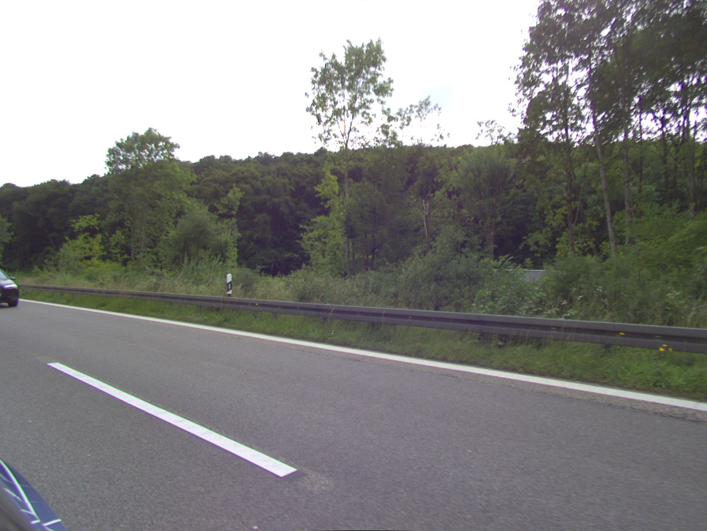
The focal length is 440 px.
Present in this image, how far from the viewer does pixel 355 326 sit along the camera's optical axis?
9396 millimetres

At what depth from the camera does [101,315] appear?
1578 centimetres

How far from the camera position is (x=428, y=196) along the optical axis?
86.0 feet

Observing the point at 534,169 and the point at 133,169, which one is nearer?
the point at 534,169

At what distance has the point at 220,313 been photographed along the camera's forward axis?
45.1ft

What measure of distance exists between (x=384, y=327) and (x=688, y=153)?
64.1 ft

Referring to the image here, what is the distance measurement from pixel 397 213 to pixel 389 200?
990mm

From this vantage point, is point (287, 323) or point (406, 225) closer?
point (287, 323)

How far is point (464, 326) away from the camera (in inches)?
293

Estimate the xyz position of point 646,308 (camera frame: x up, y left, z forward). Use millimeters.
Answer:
(-737, -5200, 7686)

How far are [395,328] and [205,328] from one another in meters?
5.55

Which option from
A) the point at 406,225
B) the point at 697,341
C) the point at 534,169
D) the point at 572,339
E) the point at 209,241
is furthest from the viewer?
the point at 209,241

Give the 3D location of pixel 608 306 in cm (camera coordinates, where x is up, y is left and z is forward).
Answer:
(-80, -513, 871)

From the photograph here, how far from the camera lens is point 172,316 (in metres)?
14.0

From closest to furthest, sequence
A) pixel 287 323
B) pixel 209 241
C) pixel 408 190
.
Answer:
pixel 287 323 → pixel 408 190 → pixel 209 241

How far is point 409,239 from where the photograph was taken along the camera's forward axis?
26243mm

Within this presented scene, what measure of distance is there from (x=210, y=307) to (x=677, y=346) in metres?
11.3

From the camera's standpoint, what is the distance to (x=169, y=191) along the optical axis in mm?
59047

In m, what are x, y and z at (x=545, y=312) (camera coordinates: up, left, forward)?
(-0.82, -3.45, 7.85)

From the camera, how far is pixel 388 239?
26.3 m

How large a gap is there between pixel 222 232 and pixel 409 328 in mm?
36451

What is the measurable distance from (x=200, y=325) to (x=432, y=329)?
7.02m
